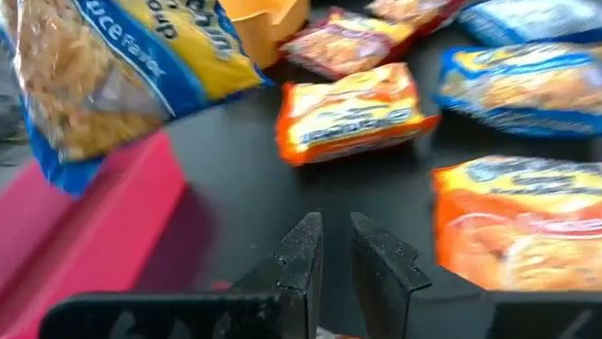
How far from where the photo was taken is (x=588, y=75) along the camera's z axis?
0.772ft

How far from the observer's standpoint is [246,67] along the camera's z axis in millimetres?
167

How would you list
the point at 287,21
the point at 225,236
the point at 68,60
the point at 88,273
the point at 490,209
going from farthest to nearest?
the point at 287,21, the point at 225,236, the point at 88,273, the point at 490,209, the point at 68,60

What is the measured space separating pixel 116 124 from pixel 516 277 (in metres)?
0.215

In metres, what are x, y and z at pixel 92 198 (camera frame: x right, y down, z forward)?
(-0.216, 0.030, 0.328)

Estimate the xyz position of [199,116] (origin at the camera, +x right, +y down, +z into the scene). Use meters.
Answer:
(-0.128, -0.067, 0.399)

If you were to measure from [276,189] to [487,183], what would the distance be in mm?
169

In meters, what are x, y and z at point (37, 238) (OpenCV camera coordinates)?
(-0.231, 0.061, 0.277)

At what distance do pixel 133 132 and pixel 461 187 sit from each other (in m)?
0.197

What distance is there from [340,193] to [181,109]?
0.505ft

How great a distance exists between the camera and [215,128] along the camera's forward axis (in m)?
0.374

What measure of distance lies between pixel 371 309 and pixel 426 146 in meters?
0.229

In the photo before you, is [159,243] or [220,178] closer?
[159,243]

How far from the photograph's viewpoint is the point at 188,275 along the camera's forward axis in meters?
0.252

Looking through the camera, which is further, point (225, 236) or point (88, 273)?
point (225, 236)

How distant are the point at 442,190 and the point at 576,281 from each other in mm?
83

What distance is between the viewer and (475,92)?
271 mm

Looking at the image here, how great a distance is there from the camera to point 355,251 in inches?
3.64

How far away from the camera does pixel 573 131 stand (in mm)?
232

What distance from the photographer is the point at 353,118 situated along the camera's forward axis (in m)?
0.269

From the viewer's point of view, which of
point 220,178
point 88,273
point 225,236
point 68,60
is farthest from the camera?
point 220,178

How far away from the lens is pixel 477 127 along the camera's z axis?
0.921ft
